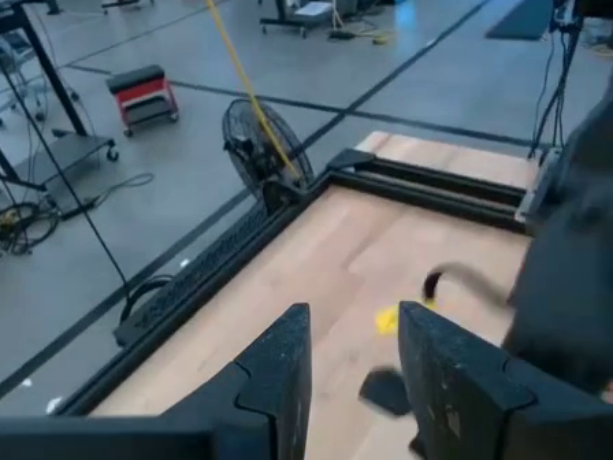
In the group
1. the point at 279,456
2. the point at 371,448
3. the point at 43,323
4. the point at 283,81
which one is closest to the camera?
the point at 279,456

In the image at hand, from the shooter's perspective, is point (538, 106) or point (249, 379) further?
point (538, 106)

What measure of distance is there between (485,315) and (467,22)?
410.0 centimetres

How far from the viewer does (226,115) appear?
183.7 centimetres

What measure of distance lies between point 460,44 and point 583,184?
3.715 meters

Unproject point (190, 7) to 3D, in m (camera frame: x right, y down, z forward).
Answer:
(-1.442, -2.768, 5.547)

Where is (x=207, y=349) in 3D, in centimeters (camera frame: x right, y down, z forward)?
(-11.2, 13.5, 49.7)

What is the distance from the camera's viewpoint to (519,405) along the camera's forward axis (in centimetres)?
5.8

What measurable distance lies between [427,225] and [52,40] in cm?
594.1

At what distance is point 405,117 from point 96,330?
203.8cm

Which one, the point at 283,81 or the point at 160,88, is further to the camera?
the point at 283,81

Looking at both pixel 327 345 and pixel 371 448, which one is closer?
pixel 371 448

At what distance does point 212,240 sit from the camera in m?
2.058

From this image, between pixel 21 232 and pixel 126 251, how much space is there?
0.711 metres

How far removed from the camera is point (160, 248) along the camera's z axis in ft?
6.776

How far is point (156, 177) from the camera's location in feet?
8.528

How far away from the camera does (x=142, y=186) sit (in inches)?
99.94

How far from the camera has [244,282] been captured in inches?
22.49

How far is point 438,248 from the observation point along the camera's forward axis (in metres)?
0.566

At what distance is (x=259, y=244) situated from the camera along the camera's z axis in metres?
0.612

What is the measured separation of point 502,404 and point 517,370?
0.038 feet

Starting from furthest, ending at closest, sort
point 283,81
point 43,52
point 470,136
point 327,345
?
point 283,81 > point 43,52 > point 470,136 > point 327,345

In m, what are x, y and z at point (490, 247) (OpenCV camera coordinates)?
(0.231, 0.022, 0.553)
